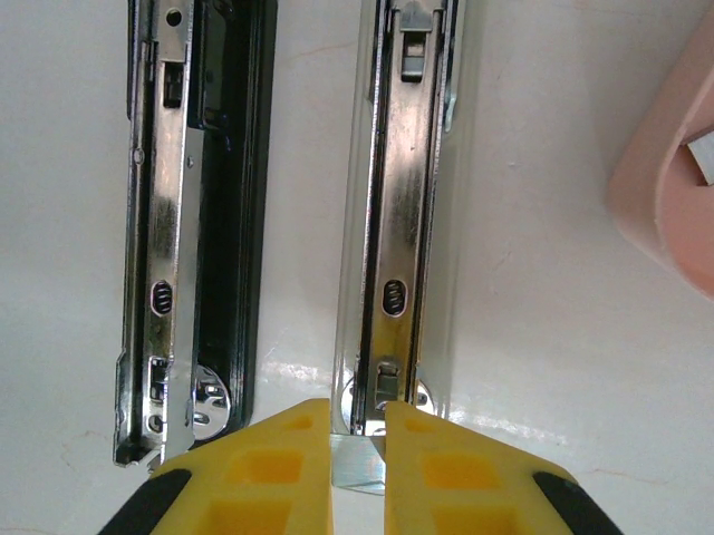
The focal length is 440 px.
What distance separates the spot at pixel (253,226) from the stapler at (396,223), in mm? 52
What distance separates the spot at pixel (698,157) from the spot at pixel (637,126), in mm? 16
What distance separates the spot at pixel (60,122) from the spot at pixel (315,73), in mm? 91
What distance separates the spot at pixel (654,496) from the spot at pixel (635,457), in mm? 14
